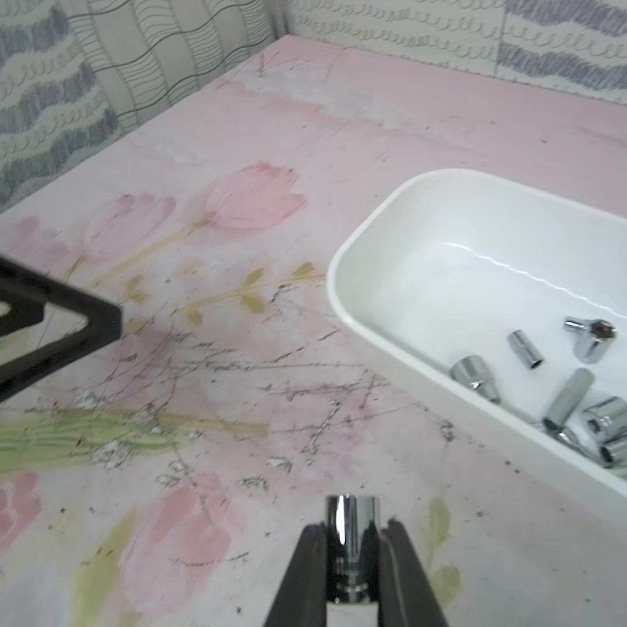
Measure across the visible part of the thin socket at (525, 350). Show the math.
Real size ≈ 2.8 cm
Opposite edges: (512, 333), (537, 366)
Size in the image = √((537 - 512)² + (366 - 333)²) = 41 px
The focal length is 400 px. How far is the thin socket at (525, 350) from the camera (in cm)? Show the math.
Depth = focal length · real size / size in the image = 400 · 2.8 / 41 = 27.3 cm
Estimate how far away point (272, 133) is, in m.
0.51
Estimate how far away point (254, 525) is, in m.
0.24
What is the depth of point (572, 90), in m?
0.50
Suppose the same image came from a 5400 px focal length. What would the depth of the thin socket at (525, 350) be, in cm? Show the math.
Depth = focal length · real size / size in the image = 5400 · 2.8 / 41 = 368.8 cm
